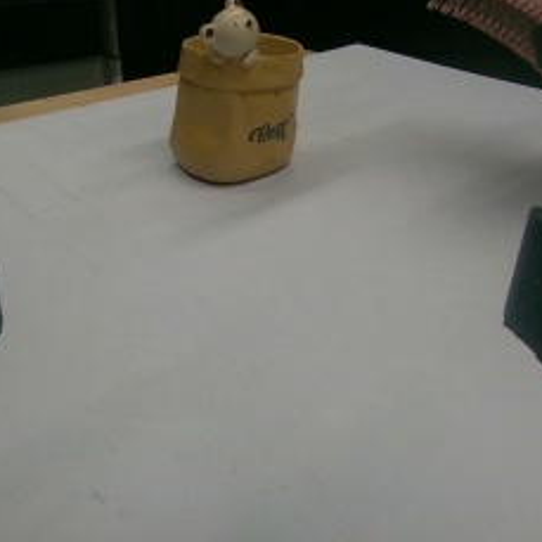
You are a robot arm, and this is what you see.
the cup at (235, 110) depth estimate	0.301 meters.
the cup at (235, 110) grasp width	0.073 meters.
